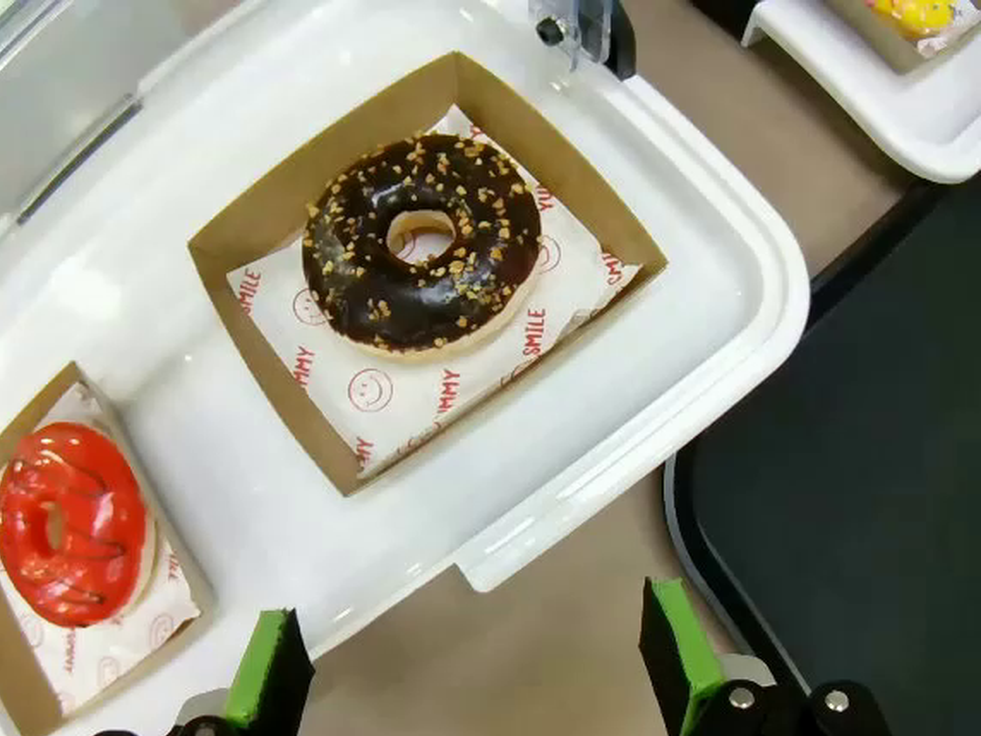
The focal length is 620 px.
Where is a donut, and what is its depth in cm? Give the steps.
Location: (453, 184)
Edges: (323, 311), (523, 184)
Size in the image = sqrt((523 - 323)**2 + (311 - 184)**2) = 237 px
Actual size ~ 8.9 cm
Depth = focal length * actual size / size in the image = 620 * 8.9 / 237 = 23.3 cm
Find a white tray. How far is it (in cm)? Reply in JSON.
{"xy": [91, 283], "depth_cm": 28.7}
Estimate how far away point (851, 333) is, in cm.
22.5
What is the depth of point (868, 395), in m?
0.222
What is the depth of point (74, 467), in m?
0.236
